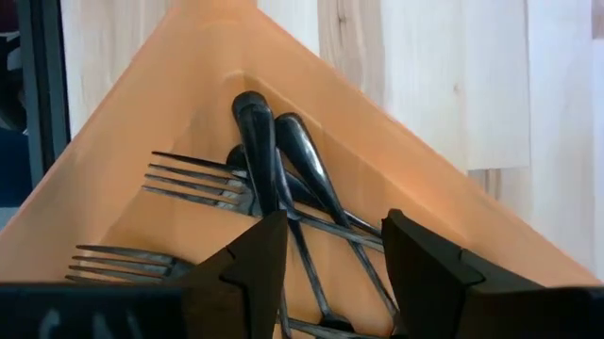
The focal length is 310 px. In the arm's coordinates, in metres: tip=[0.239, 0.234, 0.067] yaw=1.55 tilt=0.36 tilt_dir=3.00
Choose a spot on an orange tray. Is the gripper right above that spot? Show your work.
Orange tray: at (142, 122)
Where the gripper would land: (318, 202)
Error right in the picture: about -0.100 m
Error up in the picture: about 0.046 m
Picture right, in the arm's axes = (cos(yaw), sin(yaw)) = (cos(1.55), sin(1.55)) = (0.021, 1.000)
Picture up, in the arm's axes = (-sin(yaw), cos(yaw)) = (-1.000, 0.021)
Move = error right * picture right + error up * picture up = -0.100 * (0.021, 1.000) + 0.046 * (-1.000, 0.021) = (-0.048, -0.099) m
New position = tip + move = (0.239, 0.234) + (-0.048, -0.099) = (0.191, 0.135) m
Length of the move = sqrt((-0.048)^2 + (-0.099)^2) = 0.110 m
Lined up (within 0.02 m)? 0.110 >= 0.02, so no
